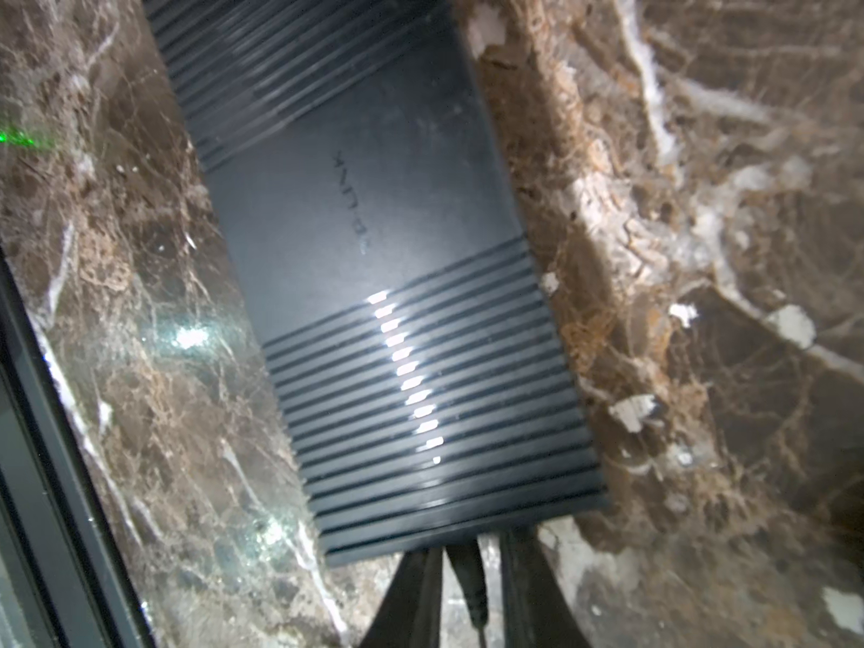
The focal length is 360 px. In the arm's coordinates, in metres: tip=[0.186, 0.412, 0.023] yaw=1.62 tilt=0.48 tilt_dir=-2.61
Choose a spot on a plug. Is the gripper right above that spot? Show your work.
Plug: at (468, 584)
Where the gripper would land: (469, 528)
Error right in the picture ≈ 0.002 m
Error up in the picture ≈ -0.007 m
Picture right, in the arm's axes = (cos(yaw), sin(yaw)) = (cos(1.62), sin(1.62)) = (-0.049, 0.999)
Picture up, in the arm's axes = (-sin(yaw), cos(yaw)) = (-0.999, -0.049)
Move = error right × picture right + error up × picture up = 0.002 × (-0.049, 0.999) + (-0.007) × (-0.999, -0.049) = (0.007, 0.002) m
Target = tip + move = (0.186, 0.412) + (0.007, 0.002) = (0.193, 0.414) m
Length of the move = √(0.007² + 0.002²) = 0.007 m
Lined up (within 0.02 m)? 0.007 < 0.02, so yes
